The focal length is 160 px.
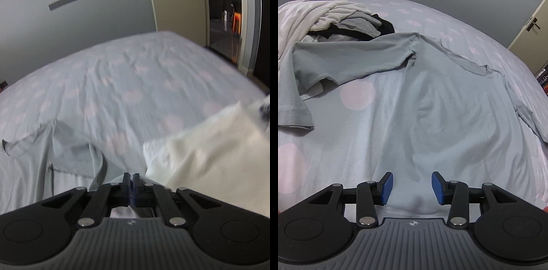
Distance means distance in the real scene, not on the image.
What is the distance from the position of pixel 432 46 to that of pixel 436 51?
3.3 centimetres

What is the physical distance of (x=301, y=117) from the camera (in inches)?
7.30

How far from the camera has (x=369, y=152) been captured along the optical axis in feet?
0.715

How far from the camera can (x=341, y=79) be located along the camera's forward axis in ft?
0.877

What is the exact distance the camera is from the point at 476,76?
463 millimetres

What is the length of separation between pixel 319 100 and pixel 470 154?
293 mm

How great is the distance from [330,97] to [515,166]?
423 mm

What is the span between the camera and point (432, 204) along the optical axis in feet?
0.667

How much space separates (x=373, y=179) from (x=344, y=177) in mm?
42

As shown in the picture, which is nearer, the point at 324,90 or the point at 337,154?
the point at 337,154

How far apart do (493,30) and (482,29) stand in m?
0.142

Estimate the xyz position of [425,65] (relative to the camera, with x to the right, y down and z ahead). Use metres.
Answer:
(0.032, -0.184, 0.382)

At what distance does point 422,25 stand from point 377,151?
2.046 feet

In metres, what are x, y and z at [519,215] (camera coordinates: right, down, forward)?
(0.051, 0.038, 0.054)

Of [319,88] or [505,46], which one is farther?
[505,46]

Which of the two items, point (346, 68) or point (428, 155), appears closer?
point (428, 155)

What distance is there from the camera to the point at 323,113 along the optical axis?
0.224 m

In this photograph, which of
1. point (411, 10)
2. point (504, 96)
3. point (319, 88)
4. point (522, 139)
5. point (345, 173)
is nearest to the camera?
point (345, 173)

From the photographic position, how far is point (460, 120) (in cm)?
31.5

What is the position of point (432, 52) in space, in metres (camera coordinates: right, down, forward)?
(0.062, -0.264, 0.442)

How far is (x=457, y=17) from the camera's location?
4.766 feet

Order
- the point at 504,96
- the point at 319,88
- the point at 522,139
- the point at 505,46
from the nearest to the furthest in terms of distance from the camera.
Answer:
the point at 319,88 < the point at 522,139 < the point at 504,96 < the point at 505,46

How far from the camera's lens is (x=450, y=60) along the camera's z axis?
0.454 m
